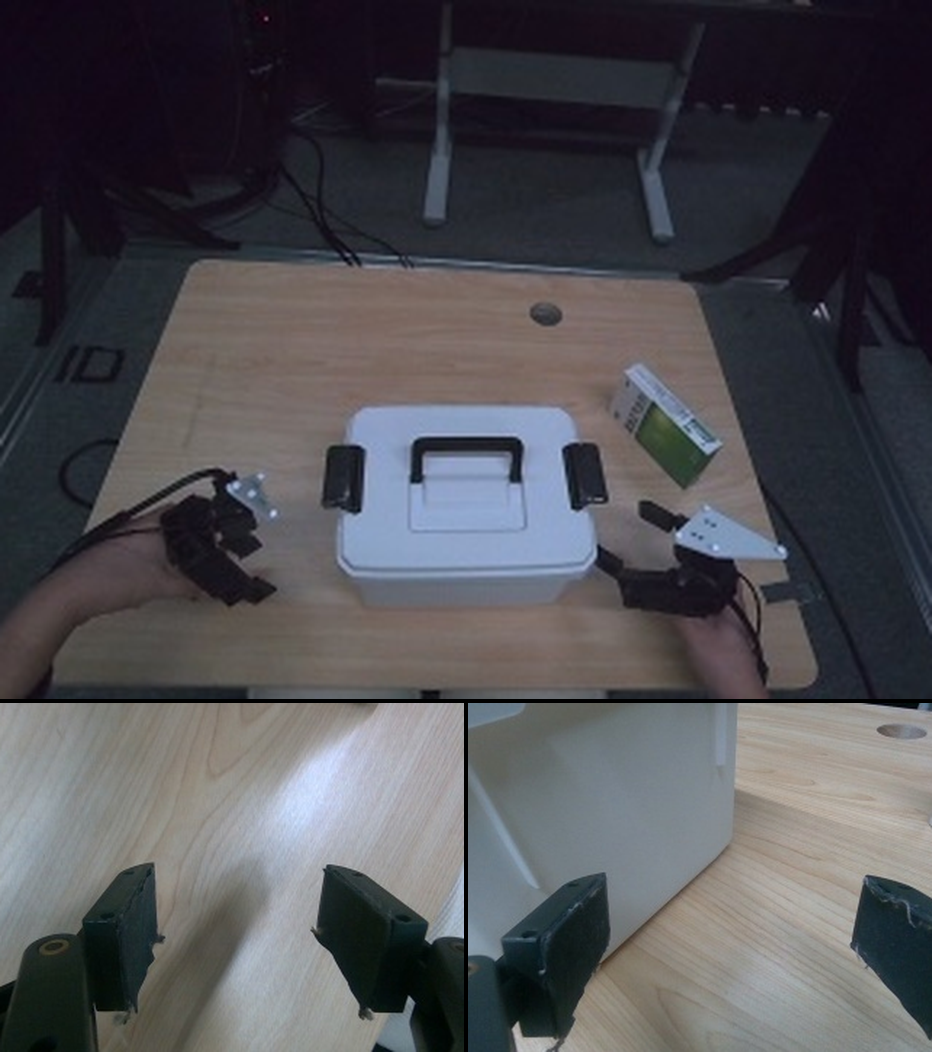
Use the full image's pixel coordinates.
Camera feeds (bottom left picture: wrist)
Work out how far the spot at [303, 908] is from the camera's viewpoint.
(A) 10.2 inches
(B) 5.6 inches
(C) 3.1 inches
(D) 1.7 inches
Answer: B
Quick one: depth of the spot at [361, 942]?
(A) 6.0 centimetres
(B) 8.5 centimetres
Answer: B
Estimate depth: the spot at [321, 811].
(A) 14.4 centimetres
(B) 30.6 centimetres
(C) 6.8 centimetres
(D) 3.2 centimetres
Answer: A
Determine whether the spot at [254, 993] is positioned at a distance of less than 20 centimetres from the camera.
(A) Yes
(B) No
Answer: A
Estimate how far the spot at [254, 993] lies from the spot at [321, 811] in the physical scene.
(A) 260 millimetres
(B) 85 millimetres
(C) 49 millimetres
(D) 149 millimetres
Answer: B
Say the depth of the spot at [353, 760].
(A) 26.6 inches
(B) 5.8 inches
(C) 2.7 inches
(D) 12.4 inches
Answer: B
